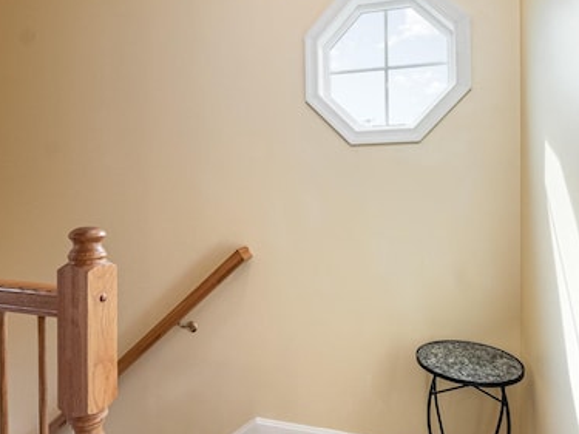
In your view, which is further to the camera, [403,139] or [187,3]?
[187,3]

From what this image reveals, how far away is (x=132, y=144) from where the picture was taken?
87.8 inches

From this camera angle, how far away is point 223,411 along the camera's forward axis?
6.84ft

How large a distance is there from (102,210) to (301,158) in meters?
1.18

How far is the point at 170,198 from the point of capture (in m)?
2.16

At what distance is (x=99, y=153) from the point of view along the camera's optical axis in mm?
2312

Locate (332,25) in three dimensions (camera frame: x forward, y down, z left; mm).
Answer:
(1803, -864, -198)

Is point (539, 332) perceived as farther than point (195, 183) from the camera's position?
No

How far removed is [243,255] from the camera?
1.95 meters

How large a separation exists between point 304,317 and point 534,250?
0.99 meters

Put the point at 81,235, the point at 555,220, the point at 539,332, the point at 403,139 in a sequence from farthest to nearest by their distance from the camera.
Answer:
the point at 403,139, the point at 539,332, the point at 555,220, the point at 81,235

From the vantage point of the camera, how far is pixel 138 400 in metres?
2.27

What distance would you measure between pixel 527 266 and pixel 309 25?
1.36 metres

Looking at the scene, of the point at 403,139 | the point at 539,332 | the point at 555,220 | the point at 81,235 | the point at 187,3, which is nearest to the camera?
the point at 81,235

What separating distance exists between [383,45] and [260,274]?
1.18 meters

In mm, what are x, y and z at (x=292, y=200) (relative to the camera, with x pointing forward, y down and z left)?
(1917, -84, -19)

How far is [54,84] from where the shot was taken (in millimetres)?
2388

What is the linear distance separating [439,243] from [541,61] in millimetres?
781

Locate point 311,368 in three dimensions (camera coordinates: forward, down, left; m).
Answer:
(1.93, 0.67, -0.10)

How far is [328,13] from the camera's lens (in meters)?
1.80

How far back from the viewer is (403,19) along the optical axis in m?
1.74

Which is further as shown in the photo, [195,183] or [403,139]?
[195,183]

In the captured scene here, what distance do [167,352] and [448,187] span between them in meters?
1.59
